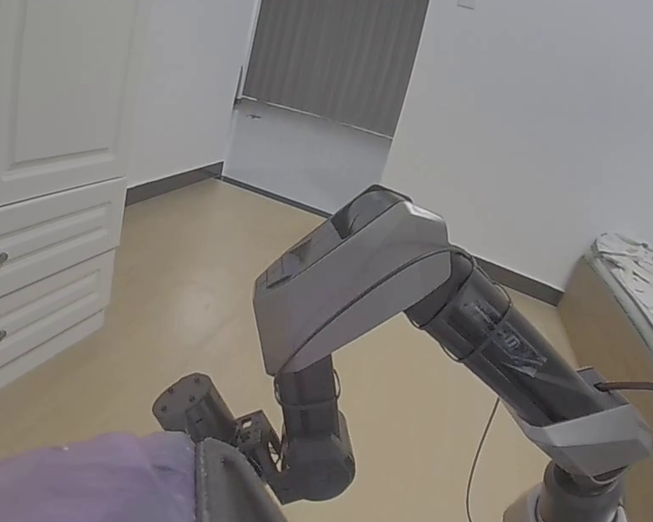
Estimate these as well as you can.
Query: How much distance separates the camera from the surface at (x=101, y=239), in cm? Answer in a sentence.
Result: The surface at (x=101, y=239) has a depth from the camera of 90.9cm.
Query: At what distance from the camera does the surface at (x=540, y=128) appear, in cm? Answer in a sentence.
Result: From the viewpoint of this photo, the surface at (x=540, y=128) is 206.6cm away.
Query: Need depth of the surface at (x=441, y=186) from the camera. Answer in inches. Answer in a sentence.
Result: Relative to the camera, the surface at (x=441, y=186) sits at a depth of 89.9in.
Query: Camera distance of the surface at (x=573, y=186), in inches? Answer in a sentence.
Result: The surface at (x=573, y=186) has a depth from the camera of 83.6in.
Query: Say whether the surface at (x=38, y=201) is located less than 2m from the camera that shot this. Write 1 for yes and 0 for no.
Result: 1
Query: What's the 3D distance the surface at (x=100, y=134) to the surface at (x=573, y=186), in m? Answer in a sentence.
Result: From the surface at (x=100, y=134) to the surface at (x=573, y=186) it is 2.162m.
